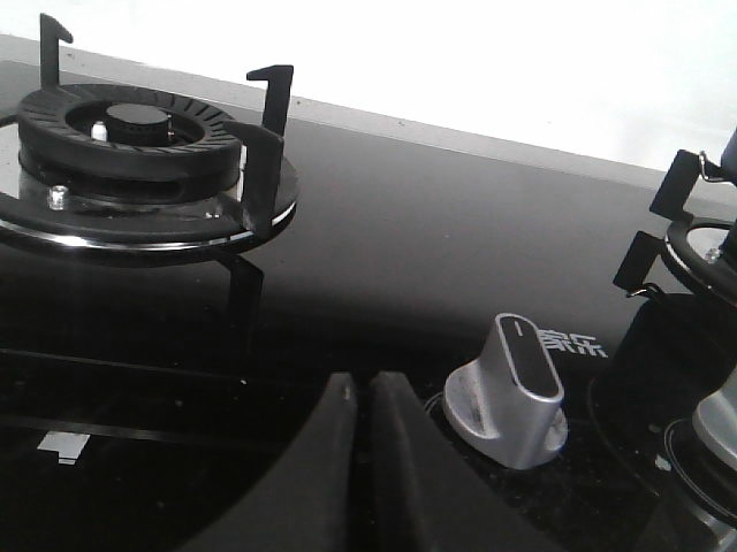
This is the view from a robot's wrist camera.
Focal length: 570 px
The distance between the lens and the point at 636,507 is 7.4 inches.
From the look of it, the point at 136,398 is 7.4 inches from the camera.
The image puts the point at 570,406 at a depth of 8.9 inches.
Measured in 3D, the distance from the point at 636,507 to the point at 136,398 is 6.6 inches.
